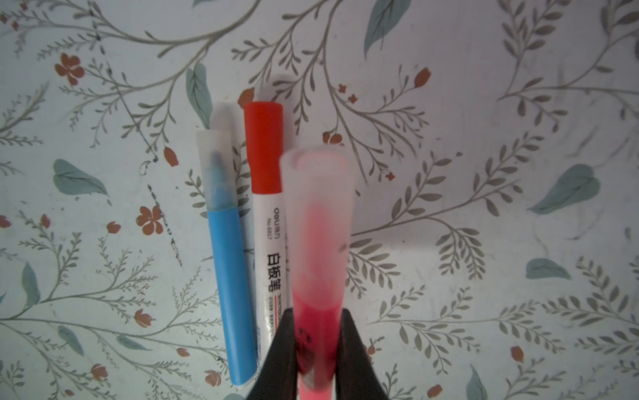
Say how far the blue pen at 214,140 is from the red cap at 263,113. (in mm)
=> 34 mm
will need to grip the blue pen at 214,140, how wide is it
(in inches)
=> 0.6 in
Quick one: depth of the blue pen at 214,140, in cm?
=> 11.3 cm
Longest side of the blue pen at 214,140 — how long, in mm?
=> 129 mm
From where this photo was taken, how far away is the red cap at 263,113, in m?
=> 0.097 m
